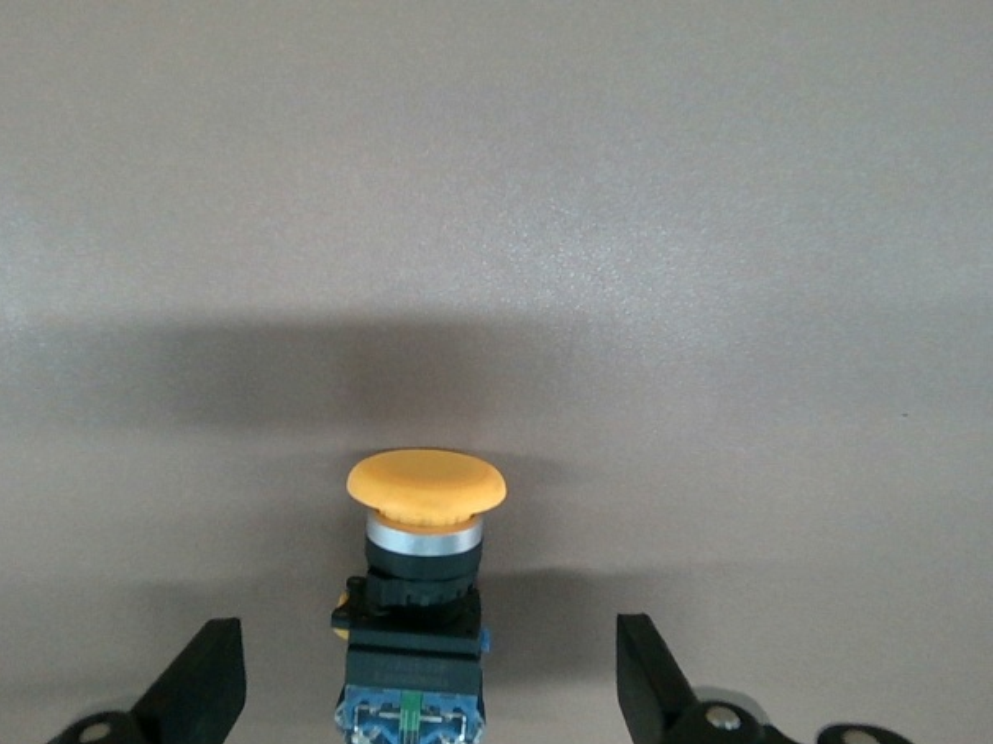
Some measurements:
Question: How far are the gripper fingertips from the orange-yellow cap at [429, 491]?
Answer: Roughly 3.7 centimeters

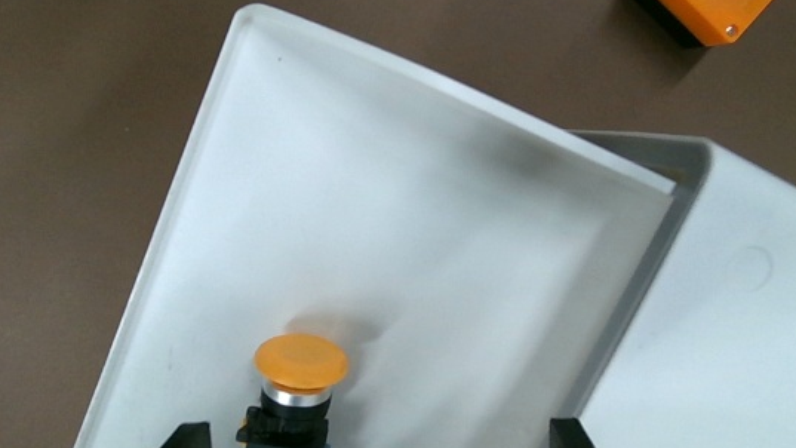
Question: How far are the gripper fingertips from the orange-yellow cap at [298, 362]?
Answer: Roughly 7.5 centimeters

